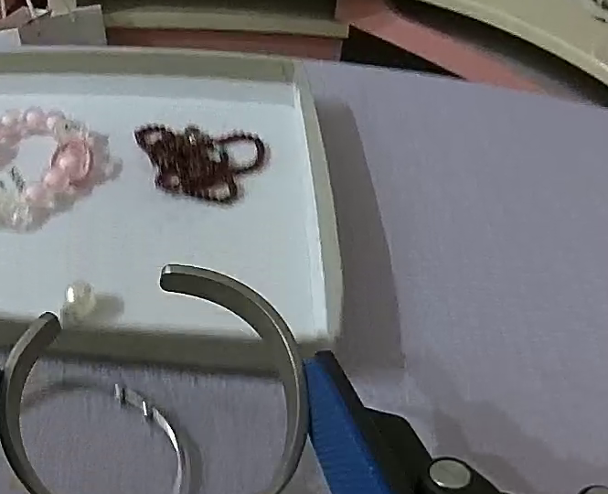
[request] How much distance separates the camera from the surface at 164,488 (cm)?
[reply] 16.6
[request] State how much farther from the camera the surface at 274,432 is than the surface at 240,303. Give it in cm.
[reply] 5.1
[request] Let me check the distance from the surface at 221,324 to the surface at 383,1. Give it in cm.
[reply] 55.8
[request] the camera and the surface at 234,492 more than 8 centimetres apart? Reply YES or NO.
[reply] YES
